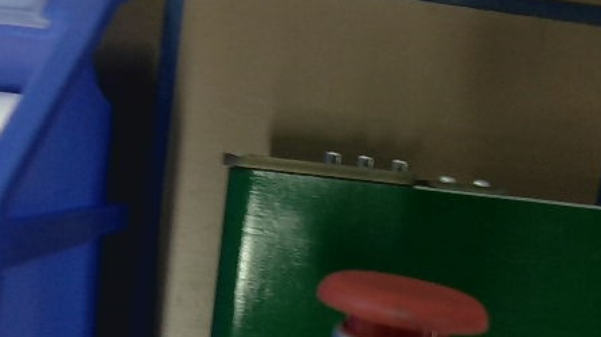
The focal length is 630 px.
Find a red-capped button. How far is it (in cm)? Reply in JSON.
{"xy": [399, 313], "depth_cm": 14.5}
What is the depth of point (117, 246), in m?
0.34
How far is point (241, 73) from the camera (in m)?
0.33
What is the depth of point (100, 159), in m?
0.32
